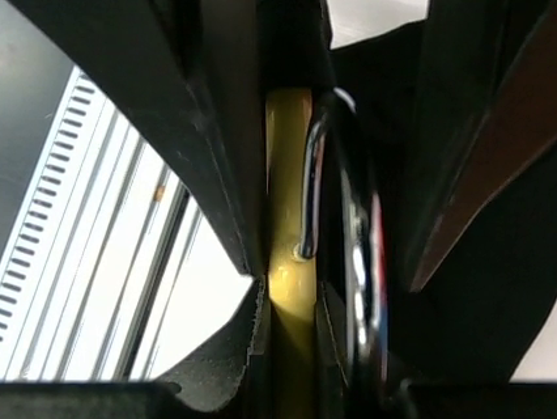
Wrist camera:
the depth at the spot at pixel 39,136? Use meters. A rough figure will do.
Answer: ~0.47 m
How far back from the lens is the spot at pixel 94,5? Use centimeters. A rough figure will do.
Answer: ~6 cm
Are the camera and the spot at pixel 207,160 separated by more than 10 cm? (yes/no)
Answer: no
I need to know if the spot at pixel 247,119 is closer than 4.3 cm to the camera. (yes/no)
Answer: no
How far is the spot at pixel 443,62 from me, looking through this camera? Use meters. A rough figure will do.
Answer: ~0.09 m
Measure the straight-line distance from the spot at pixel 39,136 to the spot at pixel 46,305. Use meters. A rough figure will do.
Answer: ~0.15 m
